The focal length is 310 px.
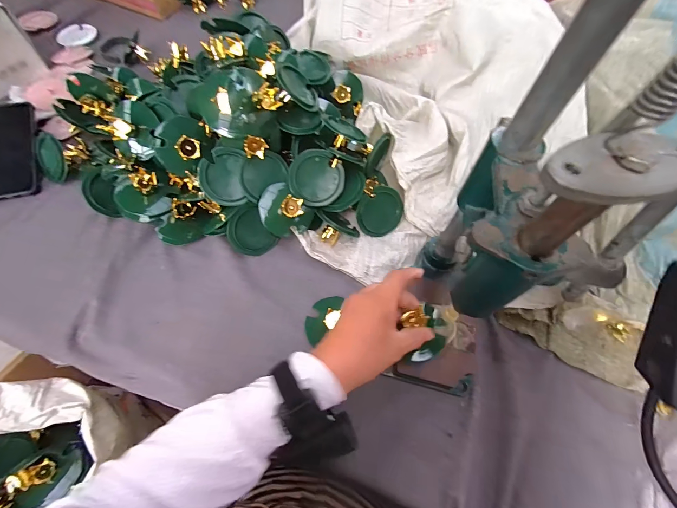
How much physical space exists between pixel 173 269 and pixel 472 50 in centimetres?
60.0

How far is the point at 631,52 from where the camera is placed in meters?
0.516

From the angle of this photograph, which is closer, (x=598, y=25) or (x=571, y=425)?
(x=598, y=25)

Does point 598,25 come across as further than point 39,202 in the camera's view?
No

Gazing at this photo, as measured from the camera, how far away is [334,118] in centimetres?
46.1

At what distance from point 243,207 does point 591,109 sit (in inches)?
21.60

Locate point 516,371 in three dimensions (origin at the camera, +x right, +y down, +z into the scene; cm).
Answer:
(22.5, 14.8, 38.8)

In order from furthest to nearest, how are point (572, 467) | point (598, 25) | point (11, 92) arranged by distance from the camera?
point (11, 92)
point (572, 467)
point (598, 25)

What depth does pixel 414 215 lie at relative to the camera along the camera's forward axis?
1.572 feet

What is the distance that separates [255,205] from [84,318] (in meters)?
0.267

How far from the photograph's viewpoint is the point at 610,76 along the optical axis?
19.89 inches

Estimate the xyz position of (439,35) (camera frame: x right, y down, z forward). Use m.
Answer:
(0.190, -0.412, 0.580)

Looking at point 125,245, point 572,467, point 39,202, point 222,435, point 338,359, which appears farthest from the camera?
point 39,202

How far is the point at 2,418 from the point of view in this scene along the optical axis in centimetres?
43.6

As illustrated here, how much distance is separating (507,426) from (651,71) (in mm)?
599

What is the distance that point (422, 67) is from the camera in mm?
612

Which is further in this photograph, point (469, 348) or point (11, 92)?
point (11, 92)

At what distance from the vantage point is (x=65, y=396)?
17.90 inches

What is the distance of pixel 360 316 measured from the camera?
296 mm

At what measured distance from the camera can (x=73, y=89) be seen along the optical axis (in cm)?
52.0

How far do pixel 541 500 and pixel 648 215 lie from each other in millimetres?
319

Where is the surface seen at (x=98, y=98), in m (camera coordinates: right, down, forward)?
(-0.403, -0.261, 0.518)

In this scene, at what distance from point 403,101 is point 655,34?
43.5 centimetres
